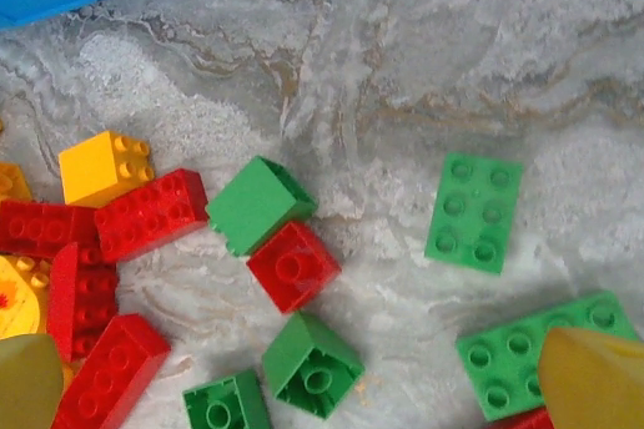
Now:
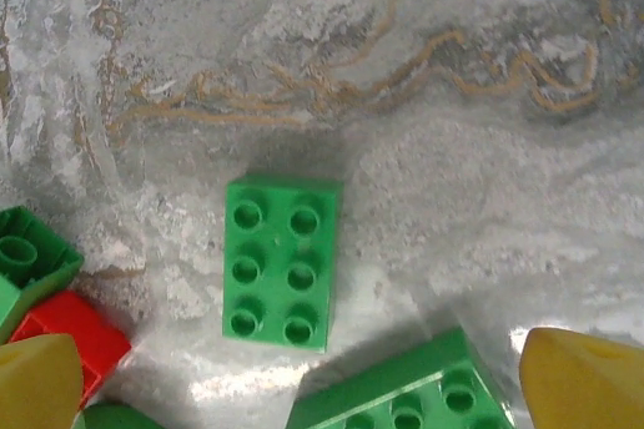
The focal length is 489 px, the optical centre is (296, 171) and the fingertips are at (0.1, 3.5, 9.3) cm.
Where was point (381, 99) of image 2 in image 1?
[554, 120]
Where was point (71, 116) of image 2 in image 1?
[334, 112]
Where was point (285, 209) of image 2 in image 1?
[486, 170]
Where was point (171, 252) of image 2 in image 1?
[384, 208]
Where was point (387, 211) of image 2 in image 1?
[550, 195]
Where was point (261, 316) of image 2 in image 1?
[458, 241]
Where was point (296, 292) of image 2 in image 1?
[487, 225]
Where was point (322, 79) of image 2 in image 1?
[514, 104]
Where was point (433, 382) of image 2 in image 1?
[583, 307]
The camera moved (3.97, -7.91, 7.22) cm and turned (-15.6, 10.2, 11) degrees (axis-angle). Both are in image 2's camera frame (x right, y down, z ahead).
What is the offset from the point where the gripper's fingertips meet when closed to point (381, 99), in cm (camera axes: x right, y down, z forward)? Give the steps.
In image 1: (554, 120)
Lens distortion: small
Without the rotation = (554, 120) rotated by (15.6, -10.2, -11) degrees = (440, -54)
Disparity in y = -54 − 99 = -153 px
Pixels from centre = -54 − 171 = -225 px
Depth = (focal length × move down − pixels from centre × move ahead) / disparity = (489 × (-7.91) − (-225) × 7.22) / (-153) = (-3867.99 − (-1624.5)) / (-153) = -2243.49 / (-153) = 14.7 cm
Right of the camera = (x − centre x) × depth / focal length = (381 − 296) × 14.7 / 489 = 2.6 cm
Down from the camera = (y − centre y) × depth / focal length = (99 − 171) × 14.7 / 489 = -2.2 cm
Offset = (right, down, depth) − fingertips = (2.6, -2.2, 14.7) − (0.1, 3.5, 9.3) = (2.5, -5.7, 5.4) cm
Would closing now pinch that exact spot? no
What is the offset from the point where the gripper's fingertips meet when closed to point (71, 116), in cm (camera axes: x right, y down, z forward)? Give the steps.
In image 1: (334, 112)
Lens distortion: small
Without the rotation = (334, 112) rotated by (15.6, -10.2, -11) degrees = (220, -30)
Disparity in x = 220 − 71 = 149 px
Pixels from centre = 220 − 296 = -76 px
Depth = (focal length × move right − pixels from centre × move ahead) / disparity = (489 × 3.97 − (-76) × 7.22) / 149 = (1941.33 − (-548.72)) / 149 = 2490.05 / 149 = 16.7 cm
Right of the camera = (x − centre x) × depth / focal length = (71 − 296) × 16.7 / 489 = -7.7 cm
Down from the camera = (y − centre y) × depth / focal length = (116 − 171) × 16.7 / 489 = -1.9 cm
Offset = (right, down, depth) − fingertips = (-7.7, -1.9, 16.7) − (0.1, 3.5, 9.3) = (-7.8, -5.4, 7.4) cm
Would closing now pinch that exact spot? no
